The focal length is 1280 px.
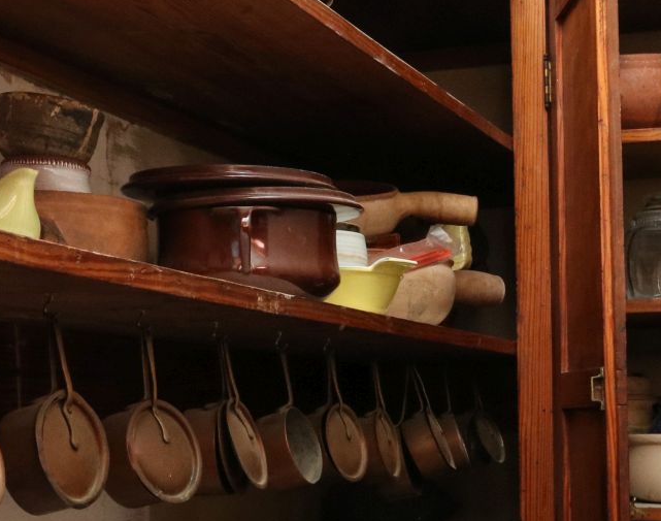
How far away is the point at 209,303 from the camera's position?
4.19ft

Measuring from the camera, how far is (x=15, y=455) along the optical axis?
1.22m

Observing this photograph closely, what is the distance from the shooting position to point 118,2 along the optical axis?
142cm

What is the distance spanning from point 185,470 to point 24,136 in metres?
0.39

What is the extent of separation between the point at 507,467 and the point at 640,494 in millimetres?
457

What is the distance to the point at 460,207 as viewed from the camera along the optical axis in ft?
6.74

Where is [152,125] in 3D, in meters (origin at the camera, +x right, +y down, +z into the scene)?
(-0.25, -0.19, 1.86)

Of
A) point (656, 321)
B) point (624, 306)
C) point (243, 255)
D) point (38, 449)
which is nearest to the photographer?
point (38, 449)

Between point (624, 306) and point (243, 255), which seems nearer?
point (243, 255)

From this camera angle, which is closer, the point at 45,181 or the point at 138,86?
the point at 45,181

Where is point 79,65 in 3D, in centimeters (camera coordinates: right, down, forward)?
(-31, -24, 166)

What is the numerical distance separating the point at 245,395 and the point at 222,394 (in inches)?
10.2

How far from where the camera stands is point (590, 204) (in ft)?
6.17

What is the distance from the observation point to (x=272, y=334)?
5.20 feet

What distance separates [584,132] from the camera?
191 cm

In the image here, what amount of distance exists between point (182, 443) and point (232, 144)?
800 millimetres

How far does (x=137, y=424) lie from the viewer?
4.46 feet

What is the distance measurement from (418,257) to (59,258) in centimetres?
91

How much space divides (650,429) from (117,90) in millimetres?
1033

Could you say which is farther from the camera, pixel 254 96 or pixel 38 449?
pixel 254 96

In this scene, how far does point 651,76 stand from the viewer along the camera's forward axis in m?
2.05

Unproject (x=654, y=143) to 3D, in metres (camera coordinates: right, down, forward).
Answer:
(0.53, -0.19, 2.06)

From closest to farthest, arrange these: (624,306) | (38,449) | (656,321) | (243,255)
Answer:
(38,449) → (243,255) → (624,306) → (656,321)
